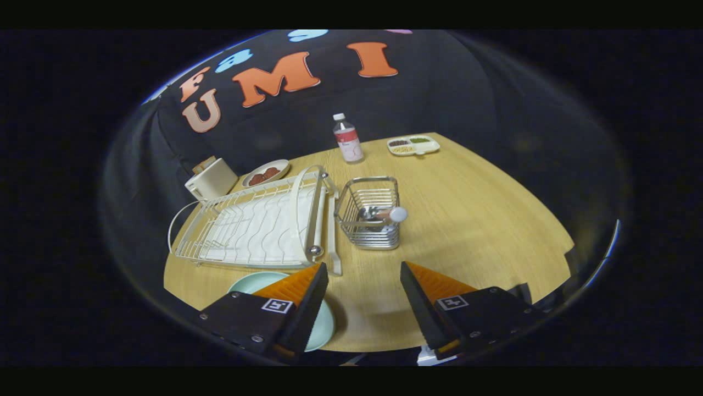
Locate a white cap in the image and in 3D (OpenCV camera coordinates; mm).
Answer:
(338, 116), at (-34, -257, 411)

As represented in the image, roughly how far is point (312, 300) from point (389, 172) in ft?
1.148

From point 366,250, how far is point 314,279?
0.133 meters

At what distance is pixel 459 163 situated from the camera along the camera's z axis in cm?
33.9

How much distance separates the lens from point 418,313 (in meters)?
0.077

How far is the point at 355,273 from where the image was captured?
0.210 metres

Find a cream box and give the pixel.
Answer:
(211, 179)

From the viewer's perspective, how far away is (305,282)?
0.105m

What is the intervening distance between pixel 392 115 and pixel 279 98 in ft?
1.601

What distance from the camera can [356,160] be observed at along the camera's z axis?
46.6cm

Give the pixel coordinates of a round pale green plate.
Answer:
[325,327]

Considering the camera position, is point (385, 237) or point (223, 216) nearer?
point (385, 237)

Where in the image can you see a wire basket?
(368, 212)

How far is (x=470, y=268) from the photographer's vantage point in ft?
0.533

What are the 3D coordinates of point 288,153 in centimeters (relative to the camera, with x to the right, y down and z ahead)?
(-28.4, -23.2, 65.1)

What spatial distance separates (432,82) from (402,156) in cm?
45.4

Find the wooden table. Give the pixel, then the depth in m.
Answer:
[483,231], 0.193 m

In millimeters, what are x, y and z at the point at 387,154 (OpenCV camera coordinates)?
(118, -154, 465)

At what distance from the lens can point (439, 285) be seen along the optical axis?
3.38 inches

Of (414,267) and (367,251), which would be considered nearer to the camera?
(414,267)

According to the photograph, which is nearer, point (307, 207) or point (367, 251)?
point (367, 251)

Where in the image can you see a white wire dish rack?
[257,223]

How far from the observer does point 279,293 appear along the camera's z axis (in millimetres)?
86
